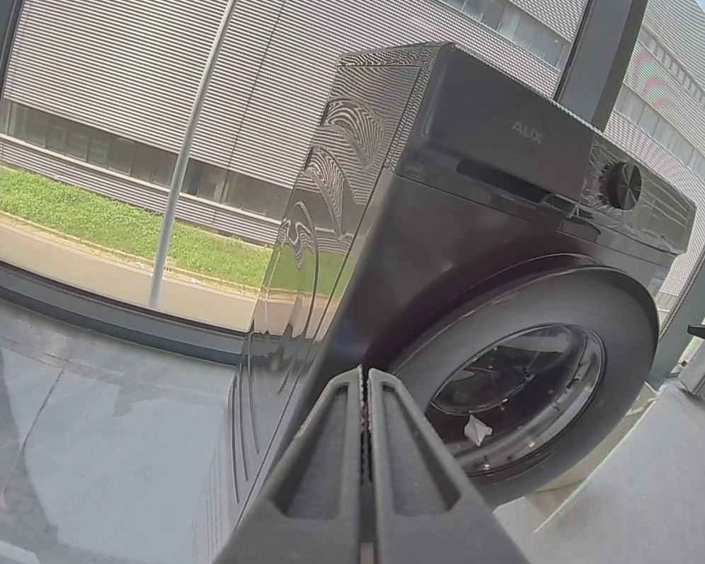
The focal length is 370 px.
The distance between the camera and the point at (x=641, y=356) comes out to forty-eight centimetres.
Along the camera's viewing axis, the point at (x=323, y=10) is sixty-seven centimetres out.
Measured from the camera, the point at (x=178, y=217) is eighty-five centimetres away.
